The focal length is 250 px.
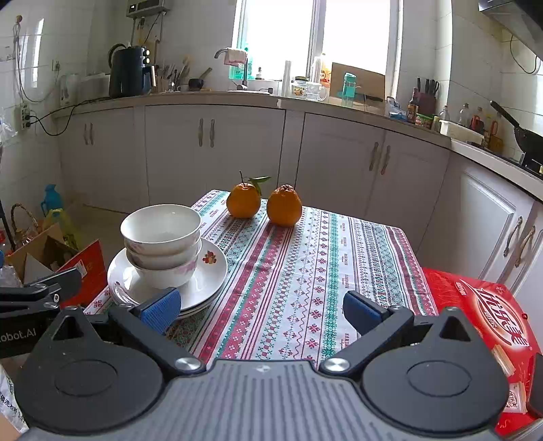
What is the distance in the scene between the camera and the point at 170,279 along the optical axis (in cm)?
31.0

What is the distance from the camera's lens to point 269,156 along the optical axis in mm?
1153

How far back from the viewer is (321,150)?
1.09 meters

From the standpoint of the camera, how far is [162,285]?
1.035 ft

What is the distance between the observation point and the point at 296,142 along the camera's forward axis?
1.10m

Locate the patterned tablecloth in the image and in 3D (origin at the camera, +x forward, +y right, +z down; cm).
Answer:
(323, 258), at (48.5, 11.8, 5.1)

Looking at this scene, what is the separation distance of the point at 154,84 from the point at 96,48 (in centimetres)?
91.7

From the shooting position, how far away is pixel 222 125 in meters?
1.11

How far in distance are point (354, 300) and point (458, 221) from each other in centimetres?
109.8

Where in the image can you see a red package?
[485,315]

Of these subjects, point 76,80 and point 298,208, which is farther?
point 76,80

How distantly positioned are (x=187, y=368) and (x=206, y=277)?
0.33 metres

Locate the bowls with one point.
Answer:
(161, 237)

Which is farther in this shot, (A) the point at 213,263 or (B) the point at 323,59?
(B) the point at 323,59

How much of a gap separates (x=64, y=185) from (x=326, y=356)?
6.572 feet

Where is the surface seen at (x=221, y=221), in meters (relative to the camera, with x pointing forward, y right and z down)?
(0.567, -0.093, -0.025)

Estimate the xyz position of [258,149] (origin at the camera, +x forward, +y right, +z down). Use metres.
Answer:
(1.146, -0.021, -0.392)

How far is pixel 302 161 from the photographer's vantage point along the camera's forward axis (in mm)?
1138

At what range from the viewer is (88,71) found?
51.07 inches

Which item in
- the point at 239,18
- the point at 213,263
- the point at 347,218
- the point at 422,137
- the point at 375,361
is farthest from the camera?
the point at 239,18
